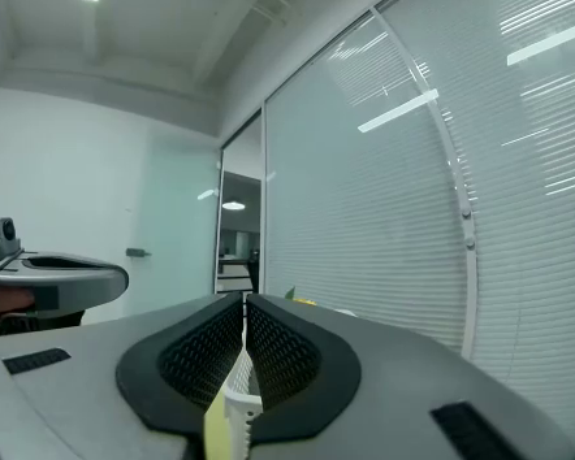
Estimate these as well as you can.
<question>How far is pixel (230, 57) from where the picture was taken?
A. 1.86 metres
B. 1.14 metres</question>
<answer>A. 1.86 metres</answer>
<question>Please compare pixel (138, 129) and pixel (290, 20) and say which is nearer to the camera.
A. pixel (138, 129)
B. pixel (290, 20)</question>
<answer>B. pixel (290, 20)</answer>
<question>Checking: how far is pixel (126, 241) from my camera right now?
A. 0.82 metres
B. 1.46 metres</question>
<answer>B. 1.46 metres</answer>
